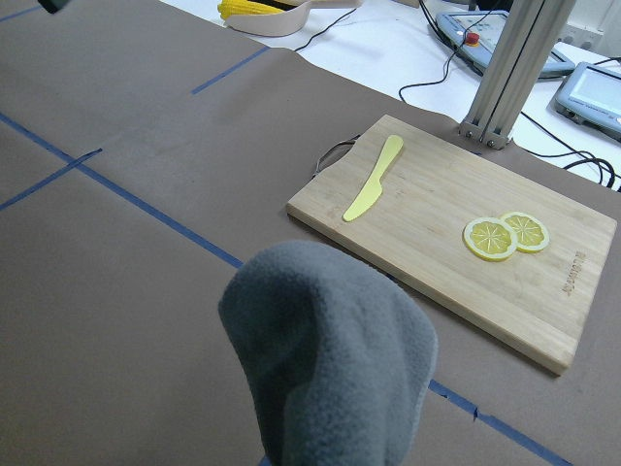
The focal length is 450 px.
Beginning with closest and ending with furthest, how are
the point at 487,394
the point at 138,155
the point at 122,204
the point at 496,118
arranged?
the point at 487,394 → the point at 122,204 → the point at 138,155 → the point at 496,118

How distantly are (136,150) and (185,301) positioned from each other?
244 millimetres

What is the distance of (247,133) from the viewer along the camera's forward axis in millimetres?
622

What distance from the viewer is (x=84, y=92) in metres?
0.653

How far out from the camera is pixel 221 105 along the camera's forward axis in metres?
0.662

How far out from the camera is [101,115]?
0.622m

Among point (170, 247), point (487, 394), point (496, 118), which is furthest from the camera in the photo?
point (496, 118)

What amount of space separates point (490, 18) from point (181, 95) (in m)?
0.861

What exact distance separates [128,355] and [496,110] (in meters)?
0.540

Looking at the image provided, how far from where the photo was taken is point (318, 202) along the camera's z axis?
1.727 ft

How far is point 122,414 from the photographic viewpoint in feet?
1.211

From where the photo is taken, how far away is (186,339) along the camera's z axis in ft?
1.366

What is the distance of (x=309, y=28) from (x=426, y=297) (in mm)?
840

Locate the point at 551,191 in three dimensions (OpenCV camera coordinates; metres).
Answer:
(0.308, -0.051, 0.575)

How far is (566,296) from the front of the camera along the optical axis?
1.533 feet

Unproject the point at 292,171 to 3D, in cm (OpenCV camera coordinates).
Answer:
(-2.5, -7.8, 57.9)

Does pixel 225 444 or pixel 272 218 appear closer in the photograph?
pixel 225 444

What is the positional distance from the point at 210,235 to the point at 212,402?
18.6 centimetres

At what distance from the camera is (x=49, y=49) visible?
2.370 feet

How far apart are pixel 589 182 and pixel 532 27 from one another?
0.756 feet

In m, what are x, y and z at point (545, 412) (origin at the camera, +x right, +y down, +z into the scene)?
(0.208, 0.161, 0.398)

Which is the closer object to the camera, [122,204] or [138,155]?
[122,204]
